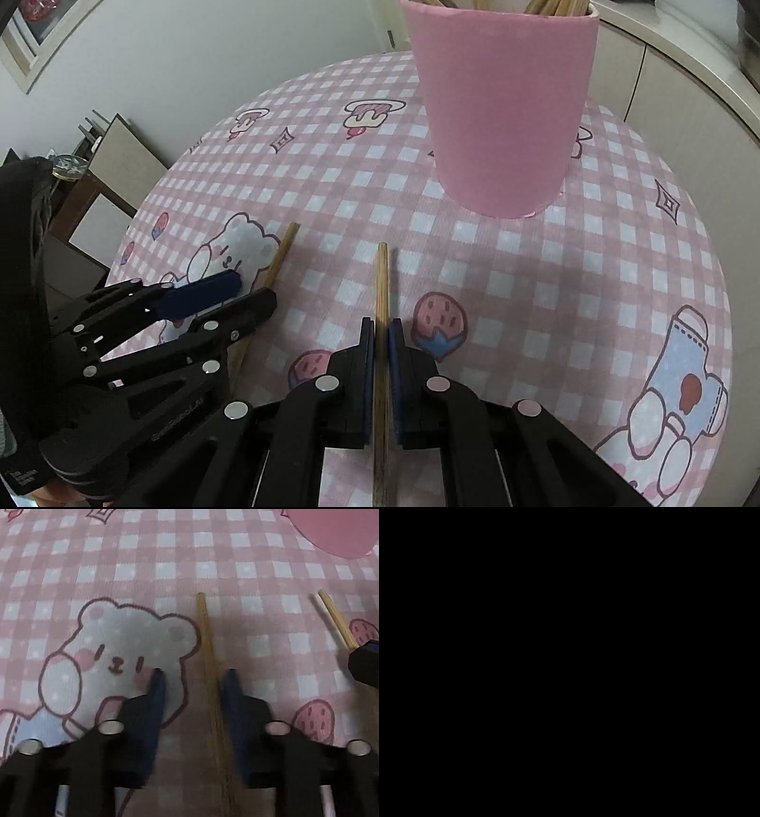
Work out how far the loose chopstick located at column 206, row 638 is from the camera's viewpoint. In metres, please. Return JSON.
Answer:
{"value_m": 0.136}
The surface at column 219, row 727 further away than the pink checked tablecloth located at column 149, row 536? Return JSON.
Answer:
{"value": false}
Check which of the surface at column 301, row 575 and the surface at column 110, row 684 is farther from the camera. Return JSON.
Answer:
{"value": "surface at column 301, row 575"}
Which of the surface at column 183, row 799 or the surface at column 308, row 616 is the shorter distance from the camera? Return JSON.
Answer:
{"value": "surface at column 183, row 799"}
